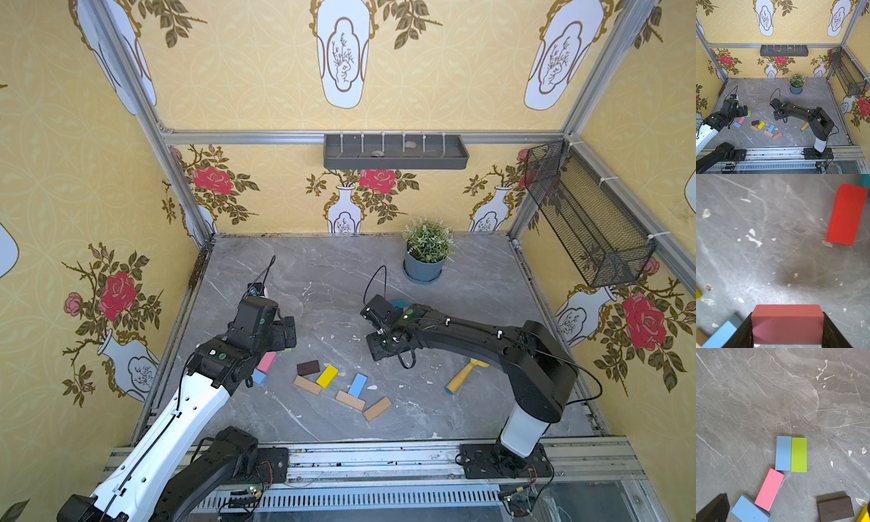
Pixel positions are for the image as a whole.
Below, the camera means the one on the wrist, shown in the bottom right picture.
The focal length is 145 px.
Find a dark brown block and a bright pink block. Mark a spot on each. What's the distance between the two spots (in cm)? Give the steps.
Dark brown block: at (835, 508), depth ≈ 25.0 cm
Bright pink block: at (769, 489), depth ≈ 25.5 cm
Gap across the image ≈ 11.8 cm
Depth gap = 25.5 - 25.0 = 0.5 cm
Total distance = √(gap across the image² + depth gap²) = √(11.8² + 0.5²) = 11.8 cm
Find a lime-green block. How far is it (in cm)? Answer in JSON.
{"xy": [799, 455], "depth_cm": 27.5}
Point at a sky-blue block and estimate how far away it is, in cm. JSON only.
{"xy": [783, 453], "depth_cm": 27.4}
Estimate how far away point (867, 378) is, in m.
0.350
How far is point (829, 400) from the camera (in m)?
0.329
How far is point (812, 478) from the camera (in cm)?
27.8
